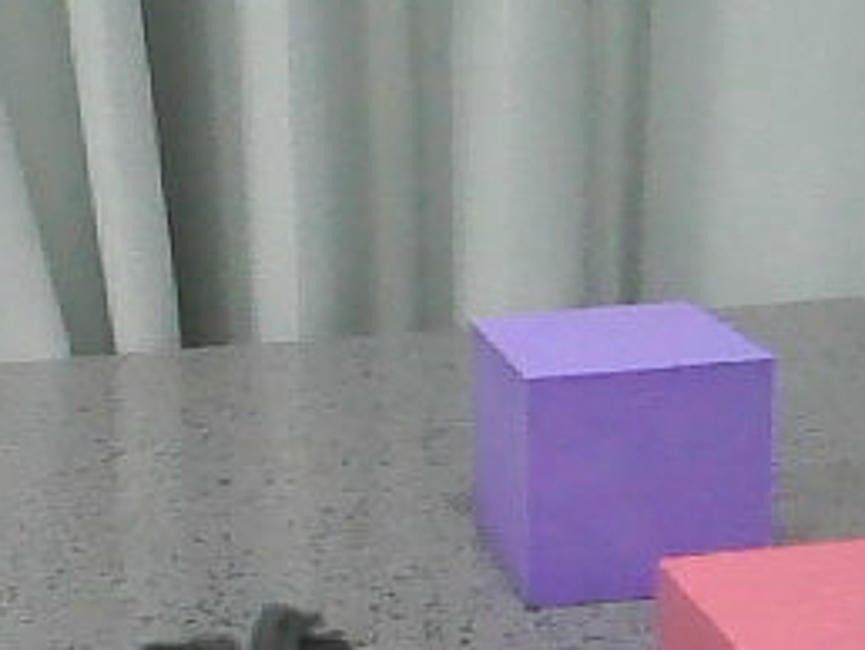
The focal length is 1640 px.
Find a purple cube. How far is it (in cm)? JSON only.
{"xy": [625, 453], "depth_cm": 39.7}
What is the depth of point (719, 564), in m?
0.283
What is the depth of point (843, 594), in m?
0.267
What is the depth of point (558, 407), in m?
0.392
